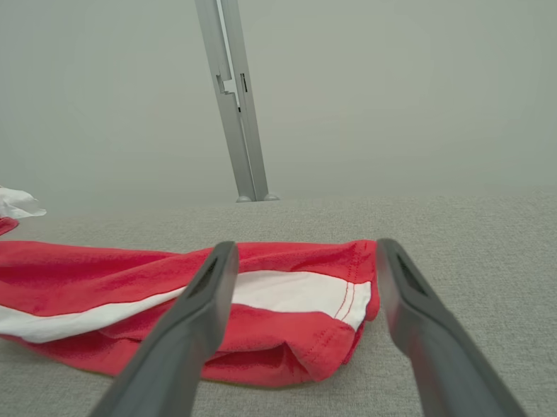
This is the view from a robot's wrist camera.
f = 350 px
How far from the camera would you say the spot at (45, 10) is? 0.708 m
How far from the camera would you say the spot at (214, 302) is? 0.085 m
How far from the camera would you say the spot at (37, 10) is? 0.709 m
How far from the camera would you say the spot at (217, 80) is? 0.715 m
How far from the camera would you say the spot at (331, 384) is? 0.211 m
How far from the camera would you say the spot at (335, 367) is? 0.191 m
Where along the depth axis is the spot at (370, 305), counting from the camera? 0.233 m
